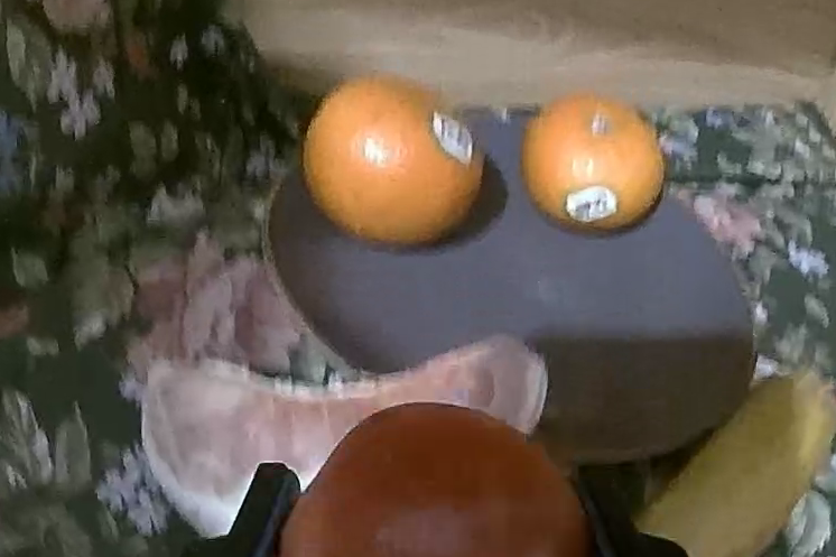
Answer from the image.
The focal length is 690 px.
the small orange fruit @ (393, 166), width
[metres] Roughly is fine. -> 0.07 metres
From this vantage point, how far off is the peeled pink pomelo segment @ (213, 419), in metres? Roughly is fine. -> 0.17 metres
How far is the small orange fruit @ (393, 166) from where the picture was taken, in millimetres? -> 230 millimetres
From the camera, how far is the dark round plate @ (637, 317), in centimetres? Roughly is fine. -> 26 centimetres
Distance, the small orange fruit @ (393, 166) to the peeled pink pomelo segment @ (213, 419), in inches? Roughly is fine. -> 4 inches
